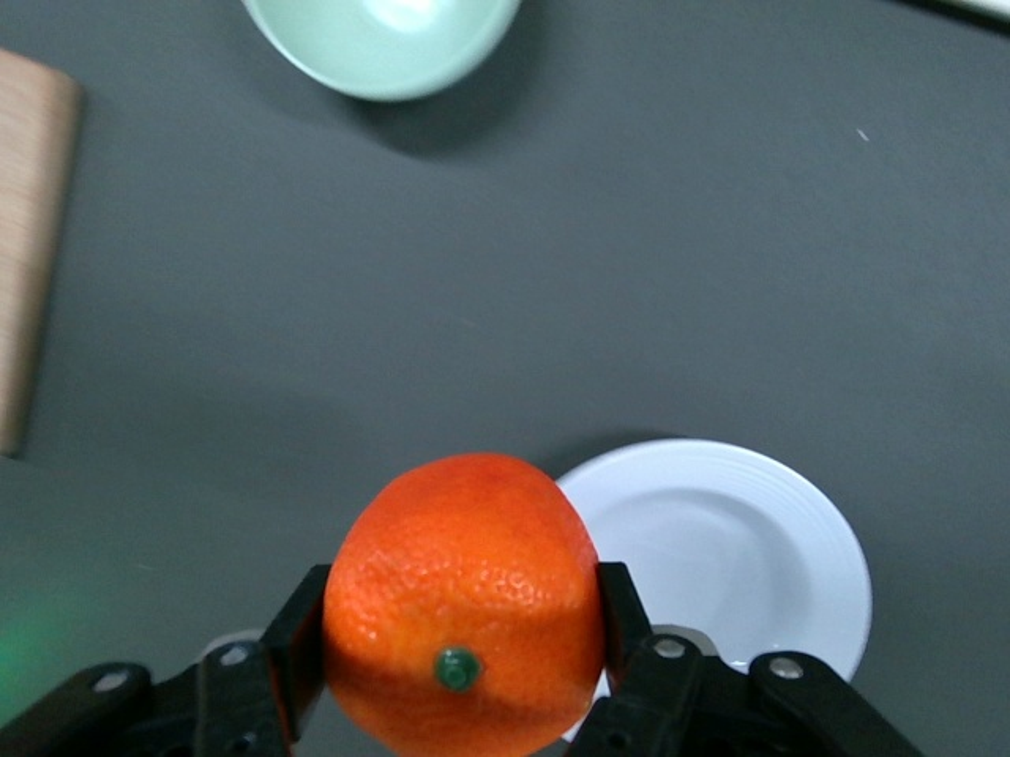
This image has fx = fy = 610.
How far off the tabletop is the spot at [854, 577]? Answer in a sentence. Its height is 30 mm.
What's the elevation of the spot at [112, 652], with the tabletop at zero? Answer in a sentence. Its height is 0 mm.
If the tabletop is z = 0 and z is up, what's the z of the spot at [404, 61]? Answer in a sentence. Its height is 18 mm.
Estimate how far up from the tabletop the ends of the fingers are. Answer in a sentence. The drop is 216 mm.
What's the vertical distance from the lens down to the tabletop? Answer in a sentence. It's 361 mm up.
